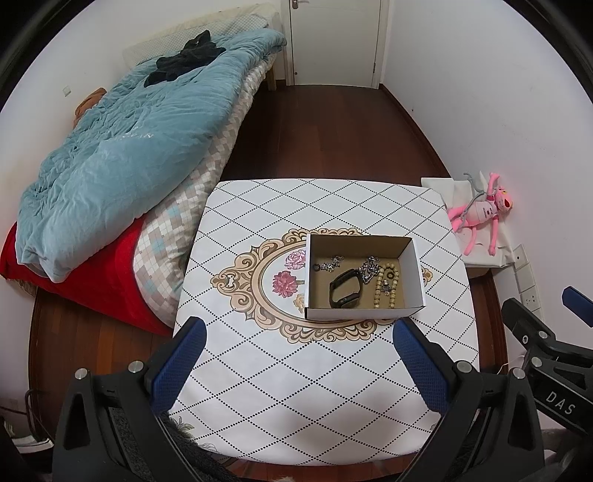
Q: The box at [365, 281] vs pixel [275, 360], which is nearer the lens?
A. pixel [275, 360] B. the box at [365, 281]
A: A. pixel [275, 360]
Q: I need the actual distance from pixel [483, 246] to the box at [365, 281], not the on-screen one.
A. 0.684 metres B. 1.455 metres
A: A. 0.684 metres
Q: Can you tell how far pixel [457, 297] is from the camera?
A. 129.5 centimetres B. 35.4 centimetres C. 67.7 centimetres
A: B. 35.4 centimetres
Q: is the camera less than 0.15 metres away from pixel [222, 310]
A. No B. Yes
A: A. No
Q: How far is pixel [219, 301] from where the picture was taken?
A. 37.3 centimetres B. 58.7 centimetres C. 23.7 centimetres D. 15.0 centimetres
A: A. 37.3 centimetres
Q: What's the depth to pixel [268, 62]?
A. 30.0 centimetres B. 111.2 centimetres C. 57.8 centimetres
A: B. 111.2 centimetres
